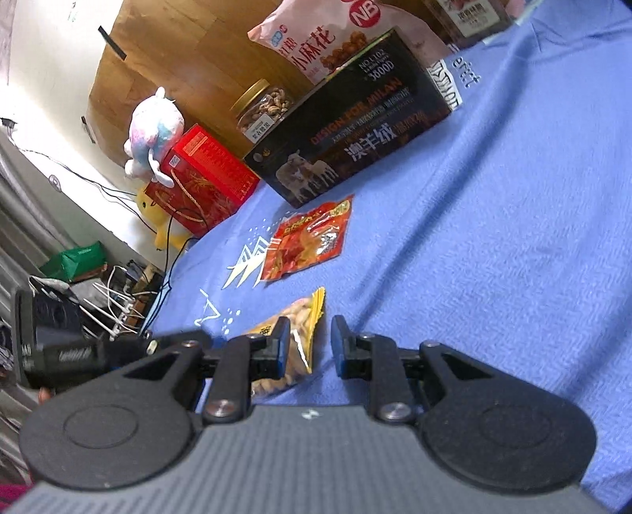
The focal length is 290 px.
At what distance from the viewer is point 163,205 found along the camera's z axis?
0.635 meters

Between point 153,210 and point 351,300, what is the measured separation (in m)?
0.673

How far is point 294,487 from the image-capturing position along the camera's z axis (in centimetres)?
3.6

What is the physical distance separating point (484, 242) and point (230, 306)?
24.7 centimetres

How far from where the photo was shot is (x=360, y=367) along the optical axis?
0.091 meters

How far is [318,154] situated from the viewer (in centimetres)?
26.2

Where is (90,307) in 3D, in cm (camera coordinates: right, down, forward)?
(-78.6, 18.7, 83.4)

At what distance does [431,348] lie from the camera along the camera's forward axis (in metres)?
0.084

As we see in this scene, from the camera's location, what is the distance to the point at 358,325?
149mm

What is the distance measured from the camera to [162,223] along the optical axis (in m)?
0.697

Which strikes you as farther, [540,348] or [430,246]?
[430,246]

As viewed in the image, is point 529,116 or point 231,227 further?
point 231,227

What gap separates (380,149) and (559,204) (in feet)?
0.559

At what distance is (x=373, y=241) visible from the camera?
181 millimetres

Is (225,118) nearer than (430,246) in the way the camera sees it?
No

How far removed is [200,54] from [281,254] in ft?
1.534

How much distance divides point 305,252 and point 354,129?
4.40 inches

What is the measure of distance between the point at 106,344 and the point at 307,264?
15.2 cm

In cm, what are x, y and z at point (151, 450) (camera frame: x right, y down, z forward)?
(-2.8, 3.5, 3.9)

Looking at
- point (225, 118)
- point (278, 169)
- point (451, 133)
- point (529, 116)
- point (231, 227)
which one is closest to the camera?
point (529, 116)

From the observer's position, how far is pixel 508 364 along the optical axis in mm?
79

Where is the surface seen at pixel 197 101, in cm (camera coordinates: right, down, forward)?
(-23.8, -32.7, 53.6)

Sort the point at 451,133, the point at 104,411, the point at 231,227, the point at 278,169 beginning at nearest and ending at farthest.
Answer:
1. the point at 104,411
2. the point at 451,133
3. the point at 278,169
4. the point at 231,227
